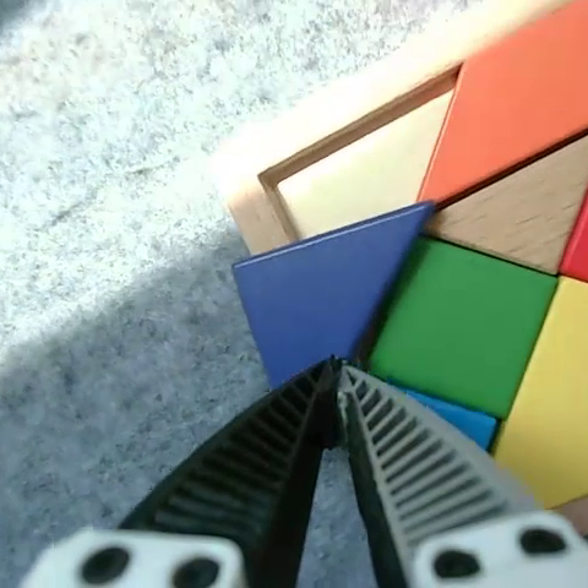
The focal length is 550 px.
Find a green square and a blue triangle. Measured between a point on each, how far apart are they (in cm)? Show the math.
Green square: pixel (467, 311), depth ≈ 12.8 cm
Blue triangle: pixel (311, 293), depth ≈ 12.6 cm
Offset across the image ≈ 3.6 cm
Depth offset = 12.8 - 12.6 = 0.2 cm
Total distance = sqrt(offset across the image^2 + depth offset^2) = sqrt(3.6^2 + 0.2^2) = 3.6 cm
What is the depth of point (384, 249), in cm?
12.1
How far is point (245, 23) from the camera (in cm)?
13.7
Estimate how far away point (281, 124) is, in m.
0.131
